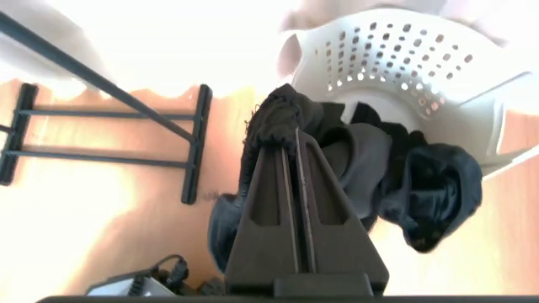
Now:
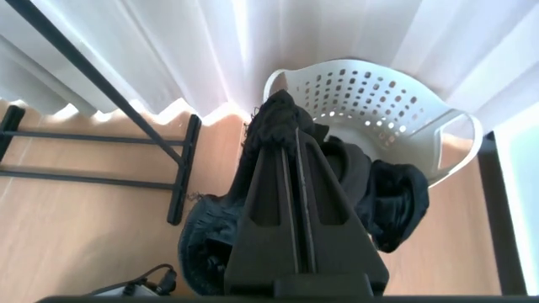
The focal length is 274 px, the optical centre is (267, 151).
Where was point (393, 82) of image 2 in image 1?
[441, 36]
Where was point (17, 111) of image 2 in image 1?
[29, 89]
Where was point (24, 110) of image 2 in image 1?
[35, 87]
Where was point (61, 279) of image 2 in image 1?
[86, 258]
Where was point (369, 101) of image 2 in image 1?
[407, 60]
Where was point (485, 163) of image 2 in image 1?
out of view
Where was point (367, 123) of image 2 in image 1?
[404, 86]
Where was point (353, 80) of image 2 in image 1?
[387, 35]
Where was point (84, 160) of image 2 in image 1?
[98, 138]
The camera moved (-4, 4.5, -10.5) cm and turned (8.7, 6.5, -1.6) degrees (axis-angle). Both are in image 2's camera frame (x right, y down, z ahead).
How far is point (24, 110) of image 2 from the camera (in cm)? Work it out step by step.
In image 1: (35, 87)
Lens distortion: too large to triangulate
Estimated depth: about 112.0 cm
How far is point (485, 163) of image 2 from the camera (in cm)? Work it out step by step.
In image 1: out of view, so can't triangulate
Estimated depth: about 89.8 cm
